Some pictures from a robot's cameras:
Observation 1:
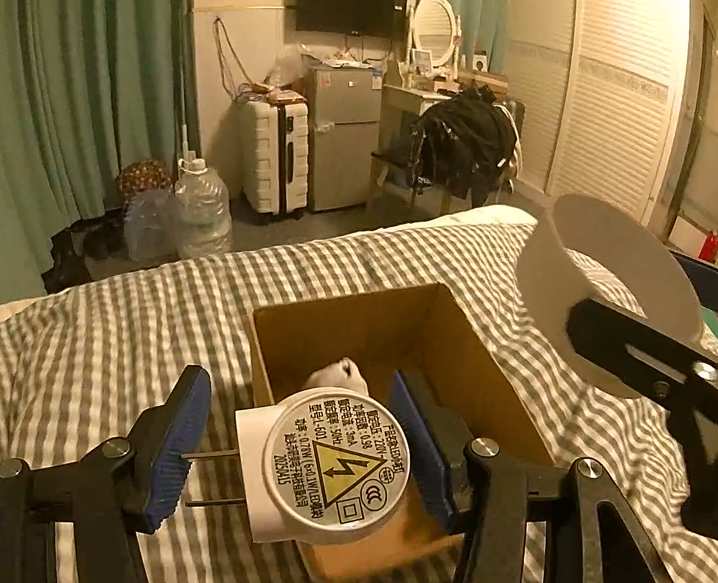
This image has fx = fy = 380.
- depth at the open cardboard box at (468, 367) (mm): 339
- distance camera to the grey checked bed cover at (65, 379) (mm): 252
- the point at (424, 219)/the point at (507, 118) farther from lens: point at (424, 219)
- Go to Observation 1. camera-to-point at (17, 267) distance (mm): 988
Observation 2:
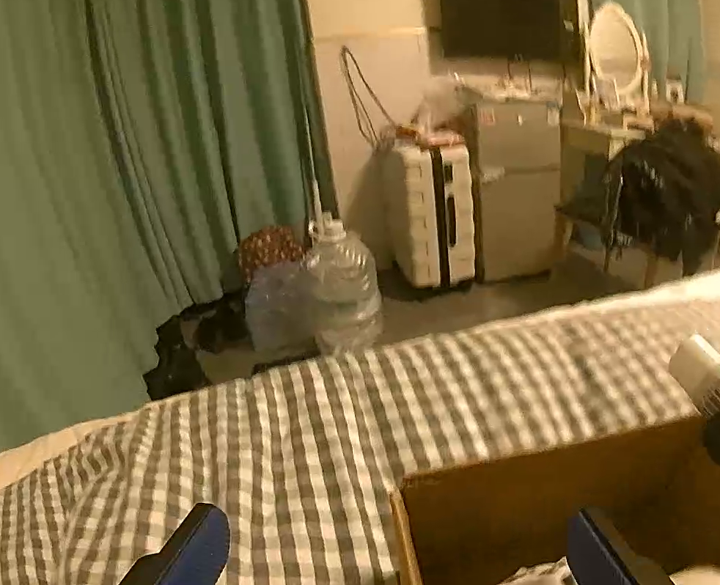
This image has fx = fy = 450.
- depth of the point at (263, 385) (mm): 385
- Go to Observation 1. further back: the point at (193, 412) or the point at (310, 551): point at (310, 551)
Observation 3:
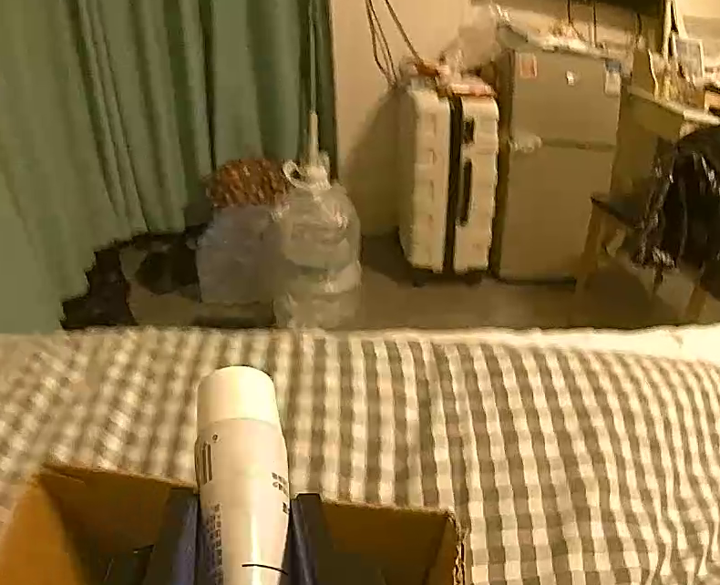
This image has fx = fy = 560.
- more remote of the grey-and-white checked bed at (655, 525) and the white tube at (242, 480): grey-and-white checked bed
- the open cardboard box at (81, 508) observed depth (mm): 223
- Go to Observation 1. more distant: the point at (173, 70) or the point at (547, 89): point at (547, 89)
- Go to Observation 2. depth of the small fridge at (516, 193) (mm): 1789
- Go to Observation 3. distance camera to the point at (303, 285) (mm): 1606
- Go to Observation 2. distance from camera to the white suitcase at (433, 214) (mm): 1732
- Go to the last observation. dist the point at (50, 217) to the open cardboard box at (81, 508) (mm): 1633
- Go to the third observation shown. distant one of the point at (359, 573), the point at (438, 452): point at (438, 452)
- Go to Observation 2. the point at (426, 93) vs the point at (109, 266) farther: point at (426, 93)
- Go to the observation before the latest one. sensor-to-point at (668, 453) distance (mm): 199
